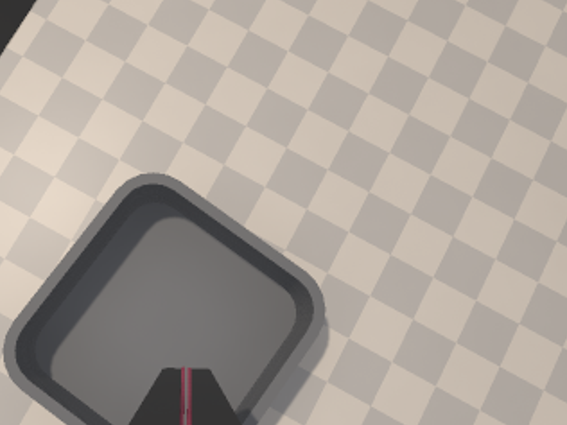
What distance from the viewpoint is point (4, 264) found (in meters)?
0.24

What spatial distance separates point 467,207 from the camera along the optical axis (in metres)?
0.30

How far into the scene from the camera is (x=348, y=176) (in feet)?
0.95

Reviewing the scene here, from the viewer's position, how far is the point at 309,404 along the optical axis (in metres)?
0.25

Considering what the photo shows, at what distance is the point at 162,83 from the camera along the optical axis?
28.0cm

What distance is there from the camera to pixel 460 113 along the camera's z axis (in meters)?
0.31

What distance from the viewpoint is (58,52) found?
272mm

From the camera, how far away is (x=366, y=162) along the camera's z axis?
0.29 meters

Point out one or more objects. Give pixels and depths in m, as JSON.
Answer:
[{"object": "tray", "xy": [162, 312], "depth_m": 0.246}]
